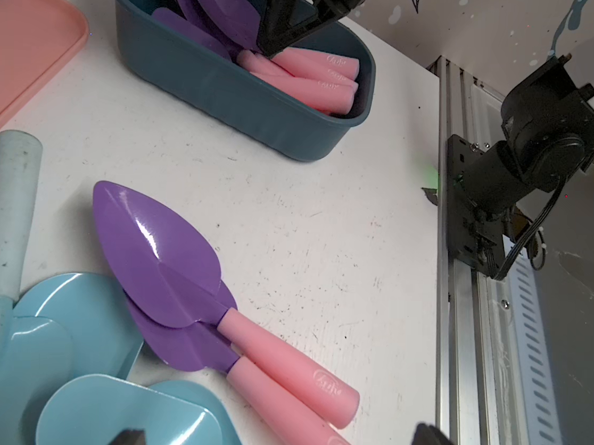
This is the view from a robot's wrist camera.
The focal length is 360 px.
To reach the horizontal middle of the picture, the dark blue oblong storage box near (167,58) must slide right.
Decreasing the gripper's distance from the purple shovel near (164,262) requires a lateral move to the left.
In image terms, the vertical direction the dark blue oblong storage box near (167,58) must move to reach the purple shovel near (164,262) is down.
